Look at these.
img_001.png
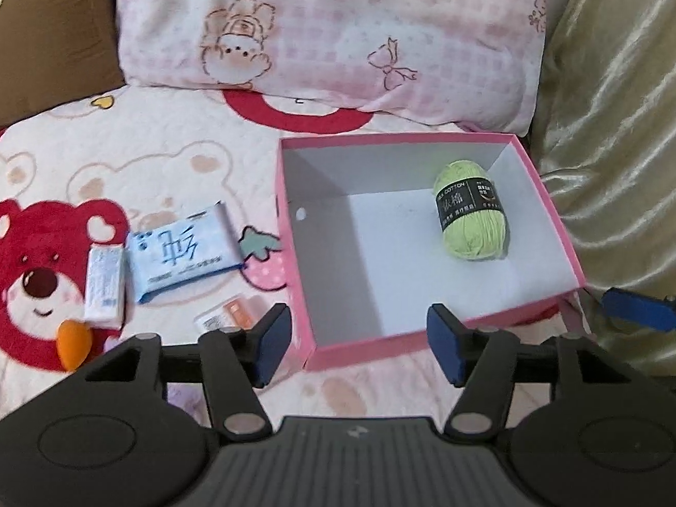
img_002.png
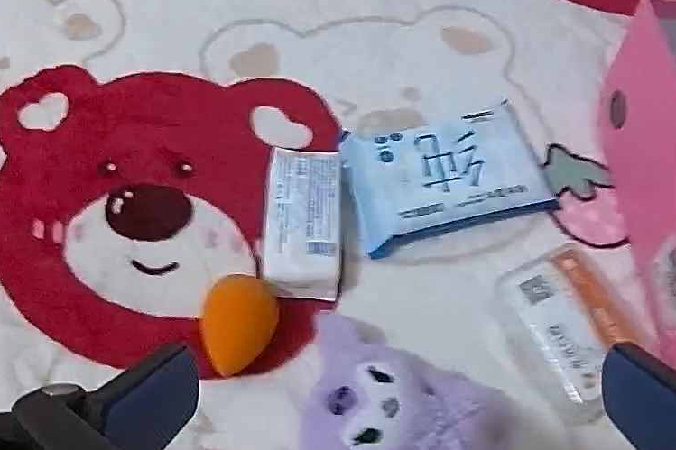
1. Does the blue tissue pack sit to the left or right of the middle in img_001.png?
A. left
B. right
A.
